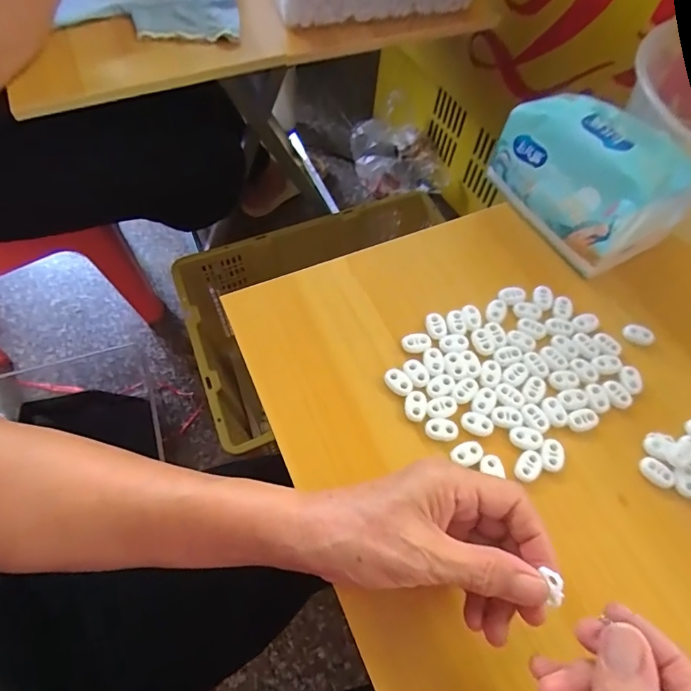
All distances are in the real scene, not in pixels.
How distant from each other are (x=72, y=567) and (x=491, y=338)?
1.064ft

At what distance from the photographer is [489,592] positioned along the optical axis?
217mm

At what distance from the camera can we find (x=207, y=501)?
249mm

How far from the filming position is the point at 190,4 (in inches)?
22.07

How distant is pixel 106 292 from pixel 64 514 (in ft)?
2.750

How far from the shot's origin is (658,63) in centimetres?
52.8

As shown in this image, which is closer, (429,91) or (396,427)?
(396,427)

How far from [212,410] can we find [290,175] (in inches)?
26.12

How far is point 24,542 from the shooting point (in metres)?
0.246

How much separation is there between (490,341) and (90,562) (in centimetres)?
31.0

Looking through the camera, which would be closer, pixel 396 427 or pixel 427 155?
pixel 396 427

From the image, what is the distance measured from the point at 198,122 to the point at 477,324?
0.477m

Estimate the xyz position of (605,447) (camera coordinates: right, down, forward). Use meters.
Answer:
(0.183, 0.072, 0.315)

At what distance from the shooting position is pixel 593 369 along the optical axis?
1.120ft

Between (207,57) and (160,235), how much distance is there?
1.922 feet

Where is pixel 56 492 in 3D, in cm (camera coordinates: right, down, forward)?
(-16.3, 8.3, 24.6)

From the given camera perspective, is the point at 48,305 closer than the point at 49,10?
No

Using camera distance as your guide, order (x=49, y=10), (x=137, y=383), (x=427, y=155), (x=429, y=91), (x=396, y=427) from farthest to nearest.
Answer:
(x=427, y=155) → (x=429, y=91) → (x=137, y=383) → (x=49, y=10) → (x=396, y=427)

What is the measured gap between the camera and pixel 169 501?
248 millimetres

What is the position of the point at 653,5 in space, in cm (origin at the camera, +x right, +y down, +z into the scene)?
(35.9, -39.6, 54.1)

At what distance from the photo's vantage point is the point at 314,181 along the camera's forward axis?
107.8 cm

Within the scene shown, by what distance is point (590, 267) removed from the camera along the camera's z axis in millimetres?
377

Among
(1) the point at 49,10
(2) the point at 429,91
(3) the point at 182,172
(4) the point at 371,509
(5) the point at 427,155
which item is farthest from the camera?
(5) the point at 427,155
